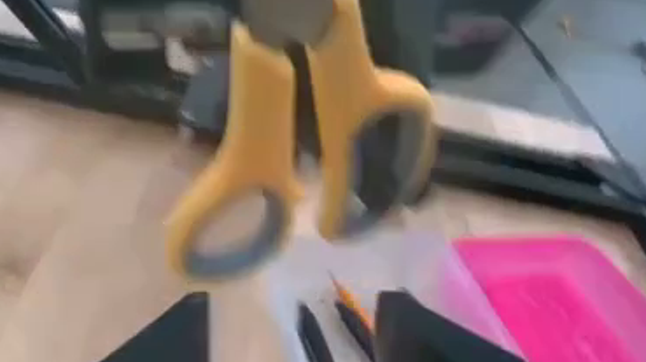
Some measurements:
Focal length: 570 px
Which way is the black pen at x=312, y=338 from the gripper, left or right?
right

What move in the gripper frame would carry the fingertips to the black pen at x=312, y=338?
Right: 2.9 centimetres, down: 13.2 centimetres and forward: 20.8 centimetres

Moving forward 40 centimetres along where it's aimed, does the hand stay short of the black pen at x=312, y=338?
No

